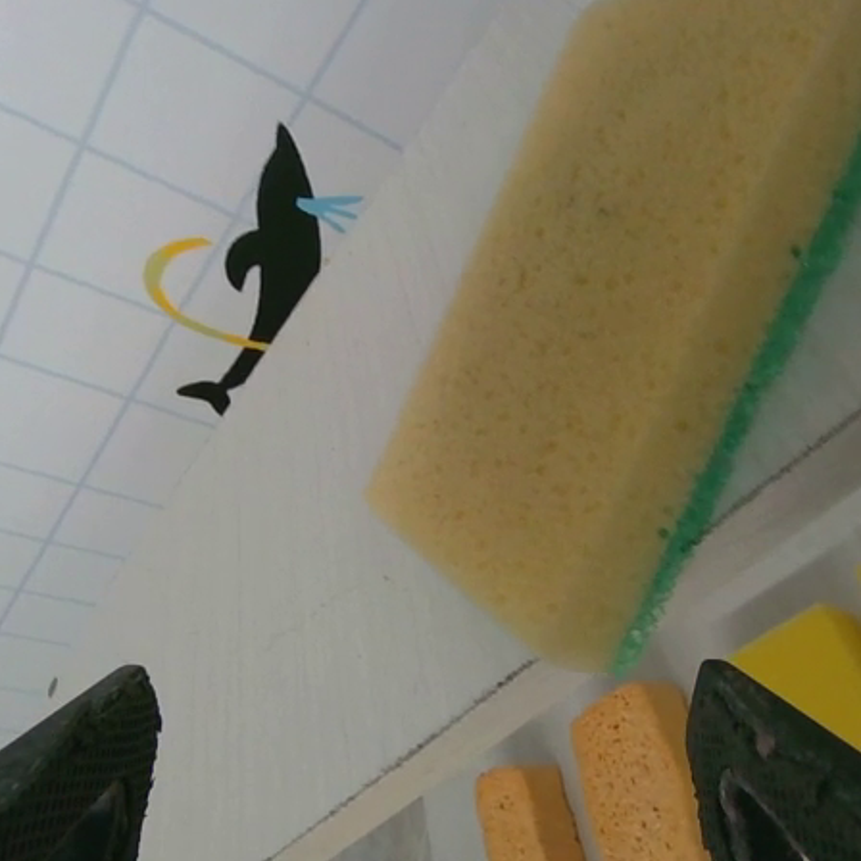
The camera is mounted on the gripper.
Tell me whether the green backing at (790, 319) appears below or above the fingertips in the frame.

above

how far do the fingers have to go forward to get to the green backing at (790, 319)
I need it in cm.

about 3.8 cm

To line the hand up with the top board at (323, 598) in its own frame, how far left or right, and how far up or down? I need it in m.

left: 0.026 m, then down: 0.060 m

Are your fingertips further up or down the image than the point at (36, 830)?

up

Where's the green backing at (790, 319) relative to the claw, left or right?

right

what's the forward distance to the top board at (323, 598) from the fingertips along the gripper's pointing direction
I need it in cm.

about 9.5 cm

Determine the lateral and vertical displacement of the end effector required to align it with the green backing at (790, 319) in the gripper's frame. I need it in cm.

right: 5.5 cm, then up: 3.8 cm

